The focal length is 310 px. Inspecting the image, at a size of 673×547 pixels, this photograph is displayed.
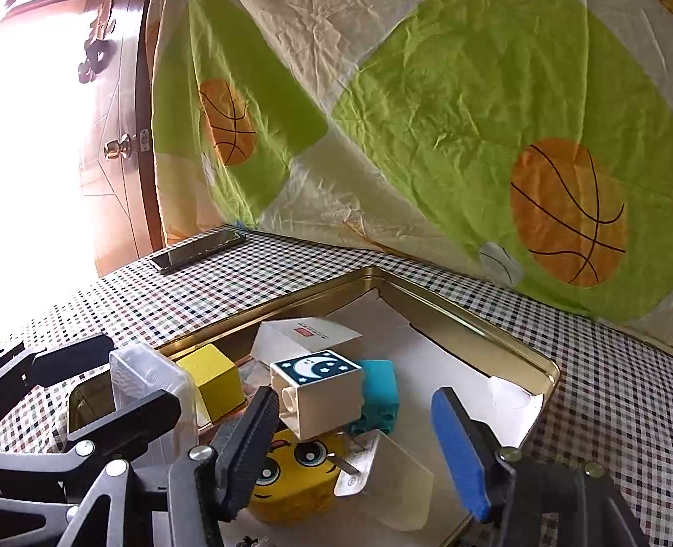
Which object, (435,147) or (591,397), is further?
(435,147)

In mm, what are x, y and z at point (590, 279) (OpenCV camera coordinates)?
(290, -4, 264)

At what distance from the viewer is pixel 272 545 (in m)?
0.092

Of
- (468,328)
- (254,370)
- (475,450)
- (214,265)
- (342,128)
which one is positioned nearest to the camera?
(475,450)

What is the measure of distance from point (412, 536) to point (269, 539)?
77mm

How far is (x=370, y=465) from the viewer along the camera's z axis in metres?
0.115

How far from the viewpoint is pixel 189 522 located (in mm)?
45

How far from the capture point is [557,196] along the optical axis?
0.847 ft

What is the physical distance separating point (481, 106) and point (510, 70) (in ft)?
0.190

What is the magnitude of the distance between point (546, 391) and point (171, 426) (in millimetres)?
234

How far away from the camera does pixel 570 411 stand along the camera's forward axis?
18.3 centimetres

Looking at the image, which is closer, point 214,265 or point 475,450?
point 475,450

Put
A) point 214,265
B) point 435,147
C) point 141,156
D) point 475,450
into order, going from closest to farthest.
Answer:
1. point 475,450
2. point 435,147
3. point 214,265
4. point 141,156

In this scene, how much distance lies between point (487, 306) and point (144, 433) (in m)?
0.346

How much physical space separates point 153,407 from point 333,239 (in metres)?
0.393

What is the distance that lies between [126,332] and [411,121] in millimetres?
396

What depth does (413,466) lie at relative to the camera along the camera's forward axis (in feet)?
0.400

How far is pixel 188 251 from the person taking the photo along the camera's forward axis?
0.461 meters

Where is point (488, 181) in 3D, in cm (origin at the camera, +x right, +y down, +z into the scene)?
(16.4, -10.6, 29.9)

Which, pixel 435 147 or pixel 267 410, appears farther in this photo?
pixel 435 147

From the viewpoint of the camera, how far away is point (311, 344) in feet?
0.586

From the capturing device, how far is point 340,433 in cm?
14.6

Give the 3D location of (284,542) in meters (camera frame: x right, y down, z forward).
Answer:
(-0.030, 0.135, 0.111)
